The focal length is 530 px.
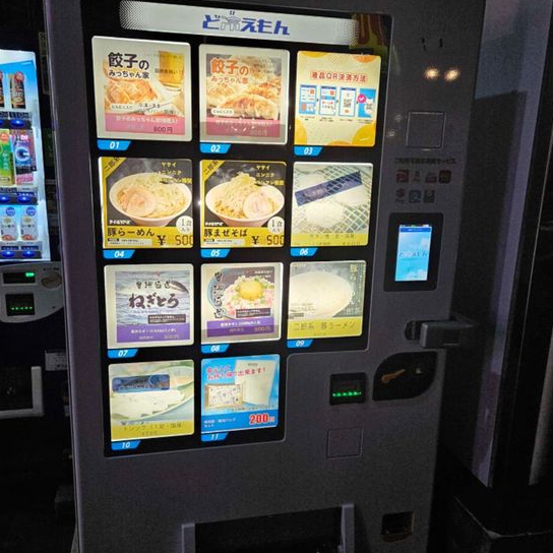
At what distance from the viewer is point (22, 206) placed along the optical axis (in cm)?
206

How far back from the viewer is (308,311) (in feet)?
4.57

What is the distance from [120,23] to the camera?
1157mm

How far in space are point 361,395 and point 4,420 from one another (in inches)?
65.3

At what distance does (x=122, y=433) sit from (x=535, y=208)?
121 cm

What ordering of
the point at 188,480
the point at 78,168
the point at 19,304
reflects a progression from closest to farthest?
the point at 78,168 < the point at 188,480 < the point at 19,304

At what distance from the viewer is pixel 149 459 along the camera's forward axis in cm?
138

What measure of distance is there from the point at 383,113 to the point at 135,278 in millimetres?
742

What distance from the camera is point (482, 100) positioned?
5.40ft

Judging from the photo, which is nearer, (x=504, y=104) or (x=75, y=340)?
(x=75, y=340)

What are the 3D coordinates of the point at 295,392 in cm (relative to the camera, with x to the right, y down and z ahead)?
(5, 32, 143)

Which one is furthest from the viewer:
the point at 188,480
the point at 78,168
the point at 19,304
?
the point at 19,304

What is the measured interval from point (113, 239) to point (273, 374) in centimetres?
55

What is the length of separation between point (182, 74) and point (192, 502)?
1.10 meters

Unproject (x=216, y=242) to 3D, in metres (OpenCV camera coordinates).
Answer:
(-0.15, -0.08, 1.29)

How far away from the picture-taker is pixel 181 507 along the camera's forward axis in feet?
4.66

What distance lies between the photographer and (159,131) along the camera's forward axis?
121cm

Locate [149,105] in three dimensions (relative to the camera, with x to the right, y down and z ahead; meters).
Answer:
(-0.29, -0.39, 1.20)

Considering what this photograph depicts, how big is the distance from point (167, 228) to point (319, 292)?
0.43 m

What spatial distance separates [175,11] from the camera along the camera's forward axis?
117cm

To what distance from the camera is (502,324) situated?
148 cm
